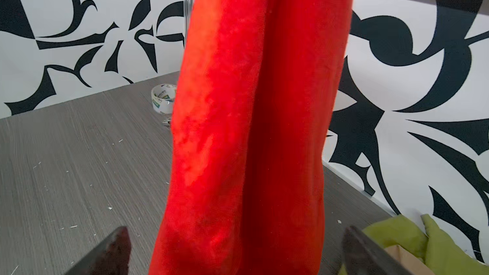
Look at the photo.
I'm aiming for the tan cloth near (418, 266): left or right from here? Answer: Right
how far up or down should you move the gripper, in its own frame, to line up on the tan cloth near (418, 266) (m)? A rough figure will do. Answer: Down by 0.22 metres
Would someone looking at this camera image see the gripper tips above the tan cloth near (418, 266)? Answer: Yes
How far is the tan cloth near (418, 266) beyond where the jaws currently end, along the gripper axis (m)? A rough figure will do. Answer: 0.11 metres
